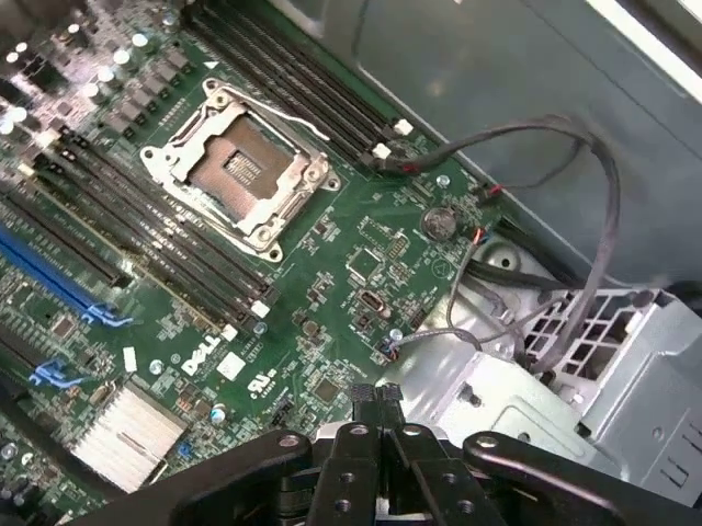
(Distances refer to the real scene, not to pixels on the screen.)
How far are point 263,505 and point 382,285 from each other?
0.593 ft

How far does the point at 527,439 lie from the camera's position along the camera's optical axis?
0.19 m

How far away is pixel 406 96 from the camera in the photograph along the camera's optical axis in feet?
0.85

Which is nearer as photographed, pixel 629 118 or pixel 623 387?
pixel 629 118

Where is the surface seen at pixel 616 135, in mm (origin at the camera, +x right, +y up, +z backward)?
(111, 55, -177)

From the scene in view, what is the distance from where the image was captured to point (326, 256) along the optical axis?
26.2 cm

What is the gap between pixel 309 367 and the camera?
258 millimetres

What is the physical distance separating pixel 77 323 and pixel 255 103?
16.4 cm

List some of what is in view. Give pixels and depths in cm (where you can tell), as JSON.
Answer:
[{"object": "open CPU socket", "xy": [236, 166], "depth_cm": 25.7}, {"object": "green motherboard", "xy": [328, 307], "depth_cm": 26.1}, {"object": "metal drive cage", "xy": [569, 362]}]

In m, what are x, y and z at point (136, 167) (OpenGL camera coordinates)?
(-0.125, 0.059, -0.251)

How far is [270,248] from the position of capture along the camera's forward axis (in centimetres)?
25.7

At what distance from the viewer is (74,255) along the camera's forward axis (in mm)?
240

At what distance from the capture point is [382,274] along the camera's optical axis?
26.6 centimetres

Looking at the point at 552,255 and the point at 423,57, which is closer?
the point at 423,57

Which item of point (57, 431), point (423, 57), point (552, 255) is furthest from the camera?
point (552, 255)

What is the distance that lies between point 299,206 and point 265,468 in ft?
0.60

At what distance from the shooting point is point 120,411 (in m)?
0.23

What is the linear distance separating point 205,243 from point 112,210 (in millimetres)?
56
